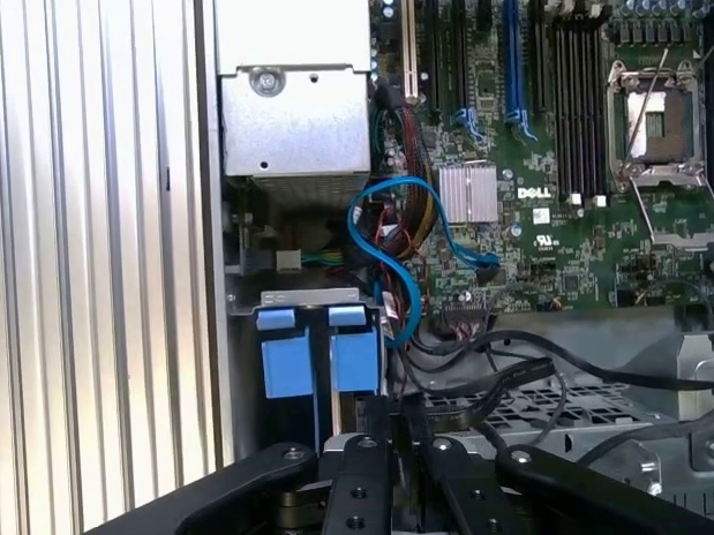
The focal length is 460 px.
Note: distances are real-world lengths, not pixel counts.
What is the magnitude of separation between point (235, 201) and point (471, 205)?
0.192 meters

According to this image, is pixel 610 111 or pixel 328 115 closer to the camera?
pixel 328 115

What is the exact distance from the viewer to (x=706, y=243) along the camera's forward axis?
32.8cm

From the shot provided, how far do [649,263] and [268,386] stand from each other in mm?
313

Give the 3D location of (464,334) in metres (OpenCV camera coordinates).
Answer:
(0.081, 0.051, 0.343)

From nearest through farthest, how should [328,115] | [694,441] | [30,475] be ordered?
[328,115]
[694,441]
[30,475]

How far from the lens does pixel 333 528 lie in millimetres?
73

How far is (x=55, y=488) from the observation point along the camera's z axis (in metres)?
0.337

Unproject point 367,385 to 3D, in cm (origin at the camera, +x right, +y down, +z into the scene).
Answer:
(0.5, 5.4, 20.7)

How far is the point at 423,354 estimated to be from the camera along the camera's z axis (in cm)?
35.4

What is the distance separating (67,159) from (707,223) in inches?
19.78

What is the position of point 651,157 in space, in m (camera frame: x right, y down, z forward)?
(0.232, -0.087, 0.359)

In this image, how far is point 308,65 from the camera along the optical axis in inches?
7.69

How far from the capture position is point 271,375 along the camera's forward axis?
0.670ft

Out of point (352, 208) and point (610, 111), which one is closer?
point (352, 208)

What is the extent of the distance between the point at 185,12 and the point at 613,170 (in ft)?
1.167

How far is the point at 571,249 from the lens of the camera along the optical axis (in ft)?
1.174

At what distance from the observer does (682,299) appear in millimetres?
363

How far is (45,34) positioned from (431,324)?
0.366 meters

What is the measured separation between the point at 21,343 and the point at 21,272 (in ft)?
0.173

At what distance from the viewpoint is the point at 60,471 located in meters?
0.338

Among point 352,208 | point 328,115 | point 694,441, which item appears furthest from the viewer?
point 694,441

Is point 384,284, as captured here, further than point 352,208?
Yes
